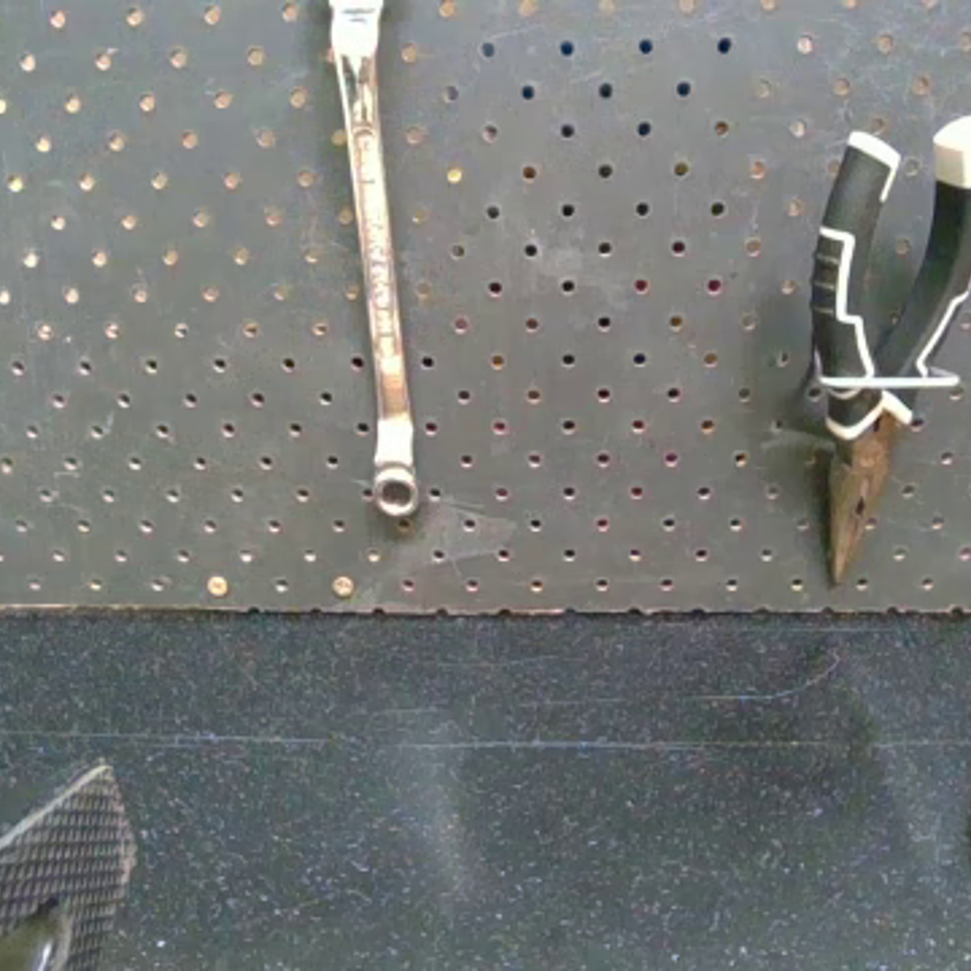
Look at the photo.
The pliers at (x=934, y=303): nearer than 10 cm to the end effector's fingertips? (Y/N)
N
